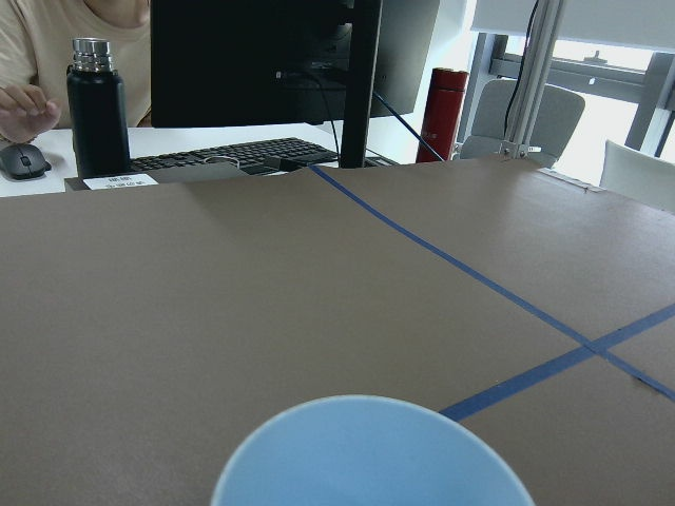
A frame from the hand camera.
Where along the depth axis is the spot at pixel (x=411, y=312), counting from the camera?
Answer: Around 35.6 centimetres.
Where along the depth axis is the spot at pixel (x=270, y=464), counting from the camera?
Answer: Around 13.6 centimetres.
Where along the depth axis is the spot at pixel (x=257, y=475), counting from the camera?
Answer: Around 13.2 centimetres.
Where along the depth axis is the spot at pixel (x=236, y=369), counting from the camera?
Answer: Around 28.0 centimetres.
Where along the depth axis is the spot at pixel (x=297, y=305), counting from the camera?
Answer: Around 34.8 centimetres.
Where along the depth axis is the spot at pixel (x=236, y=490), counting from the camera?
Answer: Around 12.5 centimetres.
